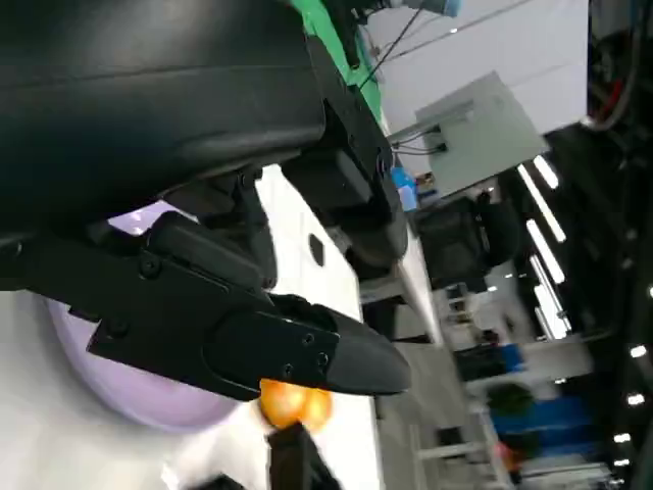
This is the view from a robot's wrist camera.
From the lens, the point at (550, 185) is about 476.4 centimeters away.
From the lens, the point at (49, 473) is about 19.8 centimeters away.
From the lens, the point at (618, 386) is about 466.8 centimeters away.
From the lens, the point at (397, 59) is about 207.8 centimeters away.
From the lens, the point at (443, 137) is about 153.8 centimeters away.
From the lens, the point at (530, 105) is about 222.2 centimeters away.
